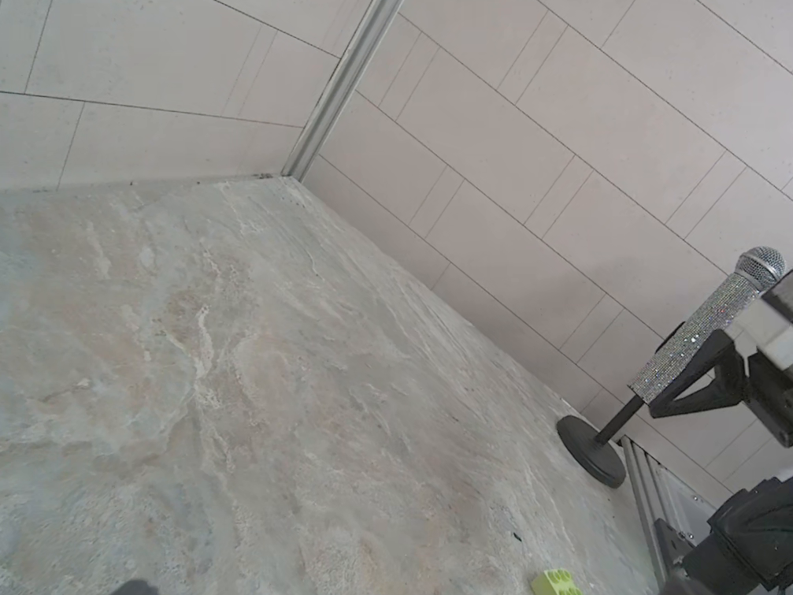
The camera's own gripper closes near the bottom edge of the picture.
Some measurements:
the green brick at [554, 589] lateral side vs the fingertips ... Right
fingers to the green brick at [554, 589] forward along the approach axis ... 21.9 centimeters
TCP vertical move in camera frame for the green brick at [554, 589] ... Down
